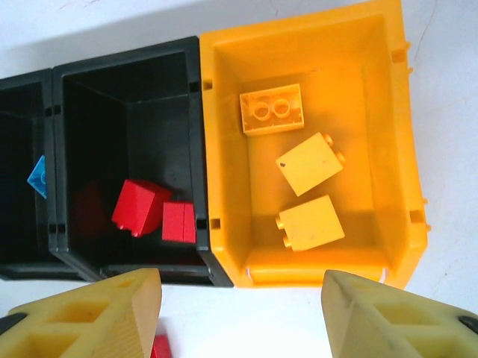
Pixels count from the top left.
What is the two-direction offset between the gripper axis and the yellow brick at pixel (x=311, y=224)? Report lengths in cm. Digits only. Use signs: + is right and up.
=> (5.1, -5.2)
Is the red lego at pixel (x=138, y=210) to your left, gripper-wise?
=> yes
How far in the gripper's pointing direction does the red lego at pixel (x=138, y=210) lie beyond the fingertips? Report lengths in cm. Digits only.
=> 14.1
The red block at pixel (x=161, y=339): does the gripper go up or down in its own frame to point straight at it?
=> down
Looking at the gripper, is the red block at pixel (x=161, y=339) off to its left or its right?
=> left
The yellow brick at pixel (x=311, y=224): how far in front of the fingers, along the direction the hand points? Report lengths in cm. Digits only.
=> 10.7
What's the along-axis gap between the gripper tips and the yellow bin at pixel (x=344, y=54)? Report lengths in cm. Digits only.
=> 15.8
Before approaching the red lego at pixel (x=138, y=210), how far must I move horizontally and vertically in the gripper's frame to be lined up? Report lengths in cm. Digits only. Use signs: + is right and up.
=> (-8.7, -6.4)
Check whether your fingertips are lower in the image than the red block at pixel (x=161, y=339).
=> no
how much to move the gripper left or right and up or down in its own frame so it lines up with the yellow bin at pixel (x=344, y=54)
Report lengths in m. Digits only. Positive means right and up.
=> (0.074, 0.058)
